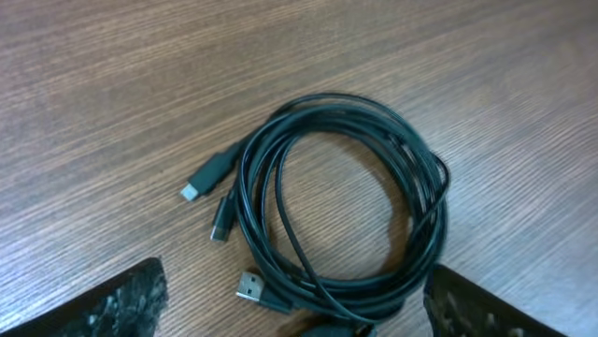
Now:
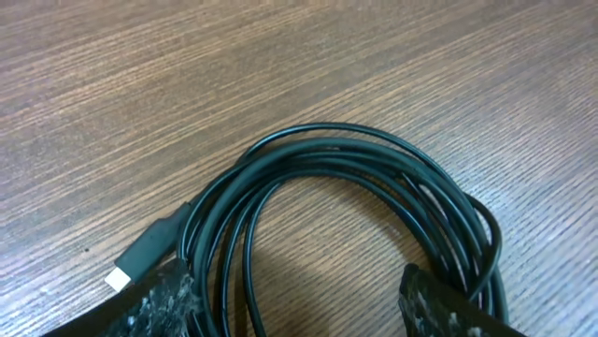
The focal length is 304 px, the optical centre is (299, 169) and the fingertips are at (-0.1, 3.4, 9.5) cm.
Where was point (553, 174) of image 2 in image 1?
[491, 144]
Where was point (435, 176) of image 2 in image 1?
[413, 136]
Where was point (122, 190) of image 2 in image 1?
[184, 131]
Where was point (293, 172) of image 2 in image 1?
[311, 127]
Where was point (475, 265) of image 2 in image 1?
[431, 197]
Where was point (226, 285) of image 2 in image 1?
[264, 200]
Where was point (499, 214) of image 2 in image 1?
[452, 169]
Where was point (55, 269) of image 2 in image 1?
[140, 183]
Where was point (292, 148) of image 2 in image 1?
[312, 110]
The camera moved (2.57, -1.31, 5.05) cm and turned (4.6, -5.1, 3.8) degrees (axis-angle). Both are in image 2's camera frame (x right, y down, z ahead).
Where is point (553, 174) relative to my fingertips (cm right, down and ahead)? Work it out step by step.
Match in image 1: (491, 144)
Lens distortion: small, but the parallax is too slight for a reliable depth
Estimated depth: about 15.6 cm
Right of the camera: about 13.2 cm
Down from the camera: about 0.3 cm
From the fingertips = (right, down, depth) - fingertips = (13.2, 0.3, 15.6) - (-0.1, 3.4, 9.5) = (13.3, -3.1, 6.1) cm
Between the fingers? no
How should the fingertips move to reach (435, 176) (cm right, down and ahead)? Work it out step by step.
Match in image 1: (413, 136)
Lens distortion: small
Without the rotation = (413, 136) rotated by (-4.6, 5.1, -3.8) degrees = (442, 151)
Shift in y = 151 - 176 = -25 px
Pixels from centre = 151 - 169 = -18 px
Depth = (focal length * move down - pixels from centre * move ahead) / shift = (304 * (-1.31) - (-18) * 5.05) / (-25) = (-398.24 - (-90.9)) / (-25) = -307.34 / (-25) = 12.3 cm
Right of the camera = (x - centre x) * depth / focal length = (435 - 299) * 12.3 / 304 = 5.5 cm
Down from the camera = (y - centre y) * depth / focal length = (176 - 169) * 12.3 / 304 = 0.3 cm
From the fingertips = (right, down, depth) - fingertips = (5.5, 0.3, 12.3) - (-0.1, 3.4, 9.5) = (5.6, -3.1, 2.8) cm
Between the fingers? no
